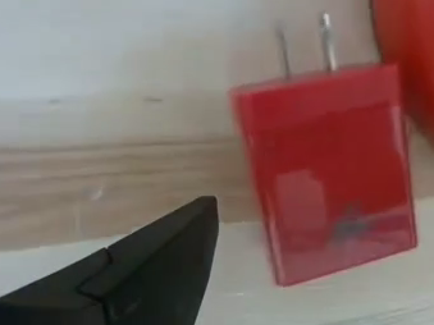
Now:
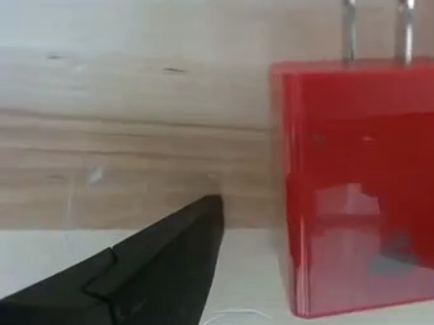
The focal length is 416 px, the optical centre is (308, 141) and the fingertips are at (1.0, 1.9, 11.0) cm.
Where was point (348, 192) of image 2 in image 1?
[303, 180]
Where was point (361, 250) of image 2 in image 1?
[321, 222]
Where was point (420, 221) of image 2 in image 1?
[365, 195]
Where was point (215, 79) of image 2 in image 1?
[187, 104]
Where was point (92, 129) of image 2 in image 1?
[90, 156]
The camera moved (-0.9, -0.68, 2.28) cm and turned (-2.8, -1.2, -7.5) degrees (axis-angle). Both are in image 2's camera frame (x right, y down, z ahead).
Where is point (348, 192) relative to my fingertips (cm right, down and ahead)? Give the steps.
Same point in image 1: (303, 180)
Lens distortion: small
Corrected for the turn = (303, 180) rotated by (2.8, 1.2, 7.5) degrees = (308, 159)
Shift in x = 308 − 348 = -40 px
Pixels from centre = 308 − 308 = 0 px
Depth = (focal length × move right − pixels from centre × move ahead) ÷ shift = (416 × (-0.9) − 0 × 2.28) ÷ (-40) = (-374.4 − 0) ÷ (-40) = -374.4 ÷ (-40) = 9.4 cm
Right of the camera = (x − centre x) × depth ÷ focal length = (348 − 308) × 9.4 ÷ 416 = 0.9 cm
Down from the camera = (y − centre y) × depth ÷ focal length = (192 − 141) × 9.4 ÷ 416 = 1.2 cm
From the fingertips = (right, down, depth) − fingertips = (0.9, 1.2, 9.4) − (1.0, 1.9, 11.0) = (-0.1, -0.7, -1.6) cm
Between the fingers? maybe
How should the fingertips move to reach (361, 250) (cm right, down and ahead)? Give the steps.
Same point in image 1: (321, 222)
Lens distortion: small
Corrected for the turn = (321, 222) rotated by (2.8, 1.2, 7.5) degrees = (320, 203)
Shift in y = 203 − 250 = -47 px
Pixels from centre = 203 − 141 = 62 px
Depth = (focal length × move down − pixels from centre × move ahead) ÷ shift = (416 × (-0.68) − 62 × 2.28) ÷ (-47) = (-282.88 − 141.36) ÷ (-47) = -424.24 ÷ (-47) = 9.0 cm
Right of the camera = (x − centre x) × depth ÷ focal length = (361 − 308) × 9.0 ÷ 416 = 1.1 cm
Down from the camera = (y − centre y) × depth ÷ focal length = (250 − 141) × 9.0 ÷ 416 = 2.4 cm
From the fingertips = (right, down, depth) − fingertips = (1.1, 2.4, 9.0) − (1.0, 1.9, 11.0) = (0.1, 0.5, -2.0) cm
Between the fingers? yes
